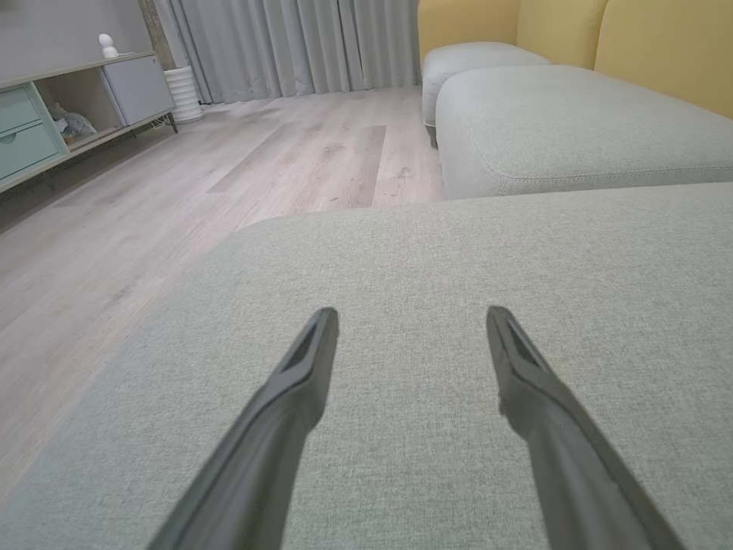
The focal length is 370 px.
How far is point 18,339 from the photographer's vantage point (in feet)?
3.32

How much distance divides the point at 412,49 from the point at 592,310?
363.8cm

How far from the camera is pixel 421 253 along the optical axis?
1.111 feet

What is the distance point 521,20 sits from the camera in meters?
2.24

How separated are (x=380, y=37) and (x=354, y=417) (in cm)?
370.8

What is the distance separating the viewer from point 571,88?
0.92 meters

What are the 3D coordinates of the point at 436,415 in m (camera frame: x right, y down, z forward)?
(0.039, 0.079, 0.203)

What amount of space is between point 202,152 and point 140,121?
1.542ft

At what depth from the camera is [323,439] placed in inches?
8.12

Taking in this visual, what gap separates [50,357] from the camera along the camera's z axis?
0.93 metres

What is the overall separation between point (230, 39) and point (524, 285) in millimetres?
3909

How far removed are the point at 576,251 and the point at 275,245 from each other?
0.30 m

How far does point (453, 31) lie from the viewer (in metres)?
2.54

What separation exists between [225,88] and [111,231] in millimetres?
2612

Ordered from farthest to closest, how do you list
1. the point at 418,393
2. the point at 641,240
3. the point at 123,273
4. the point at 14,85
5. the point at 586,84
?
the point at 14,85 > the point at 123,273 > the point at 586,84 > the point at 641,240 > the point at 418,393

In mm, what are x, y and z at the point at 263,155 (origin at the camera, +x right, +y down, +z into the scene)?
(-531, -626, 2057)

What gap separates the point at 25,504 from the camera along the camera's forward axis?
0.731ft

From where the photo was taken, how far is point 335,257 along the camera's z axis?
0.36 meters

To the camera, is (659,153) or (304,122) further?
(304,122)

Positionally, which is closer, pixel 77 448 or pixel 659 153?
pixel 77 448

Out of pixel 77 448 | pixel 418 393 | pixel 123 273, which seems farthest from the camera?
pixel 123 273

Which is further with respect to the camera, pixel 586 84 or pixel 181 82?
pixel 181 82

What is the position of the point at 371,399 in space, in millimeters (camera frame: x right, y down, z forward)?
(3, 74, 220)
